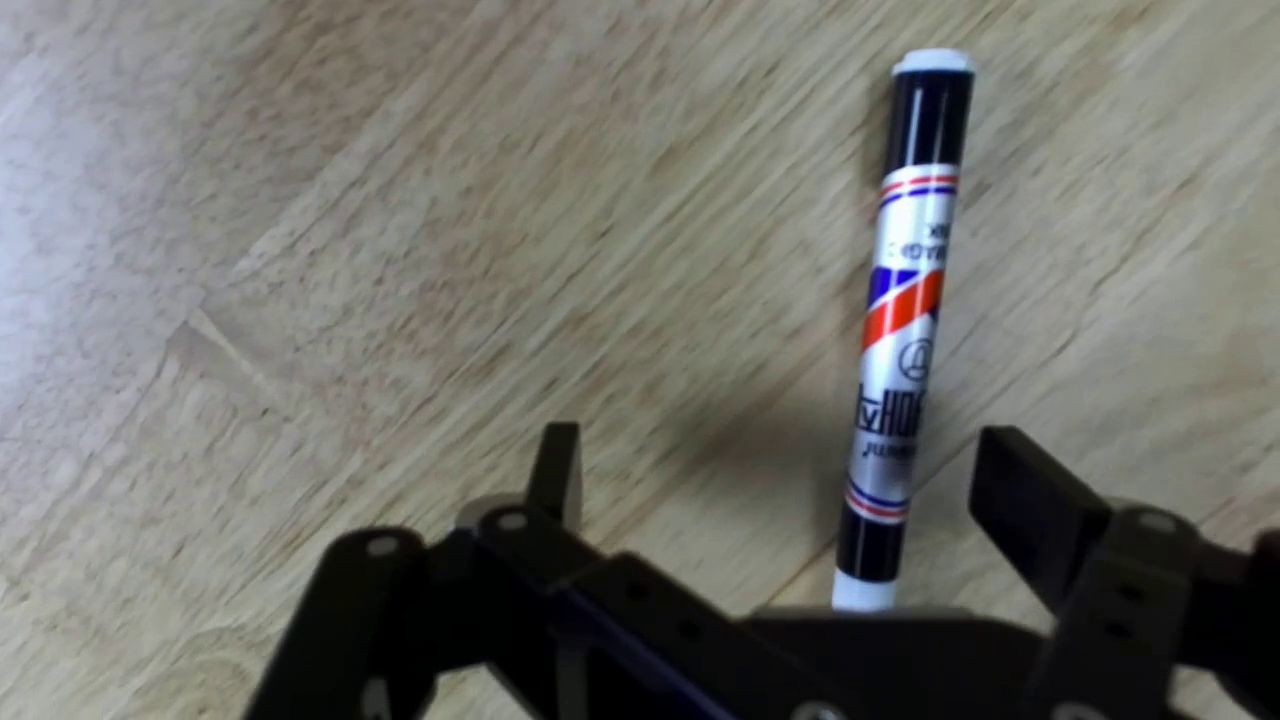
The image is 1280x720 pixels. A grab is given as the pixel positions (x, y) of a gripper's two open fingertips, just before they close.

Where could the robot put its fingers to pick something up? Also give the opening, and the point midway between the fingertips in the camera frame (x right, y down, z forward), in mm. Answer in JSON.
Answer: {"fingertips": [[808, 344], [961, 349]], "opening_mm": 36, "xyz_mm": [56, -4, 170]}

